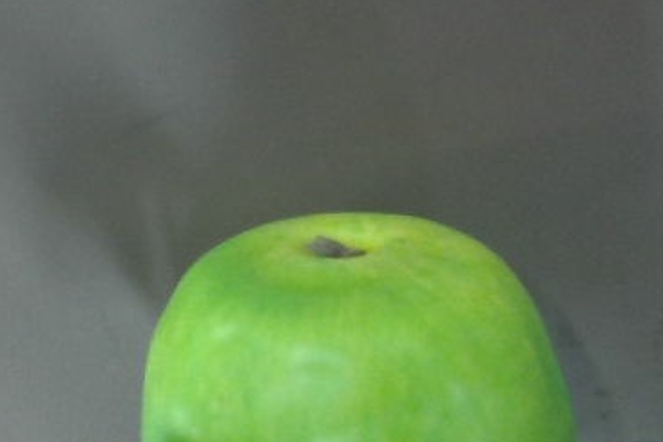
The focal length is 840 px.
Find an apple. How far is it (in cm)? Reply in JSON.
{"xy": [359, 426], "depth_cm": 13.7}
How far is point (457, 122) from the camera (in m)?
0.173
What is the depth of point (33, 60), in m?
0.174
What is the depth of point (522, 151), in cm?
17.4
